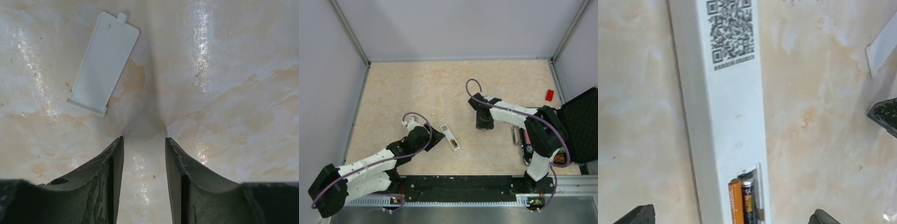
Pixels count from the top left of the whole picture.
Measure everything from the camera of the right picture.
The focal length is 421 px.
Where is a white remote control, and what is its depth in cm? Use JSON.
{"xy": [718, 98], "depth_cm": 18.4}
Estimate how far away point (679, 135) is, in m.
0.20
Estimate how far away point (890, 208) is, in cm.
40.8
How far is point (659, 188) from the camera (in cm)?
20.1
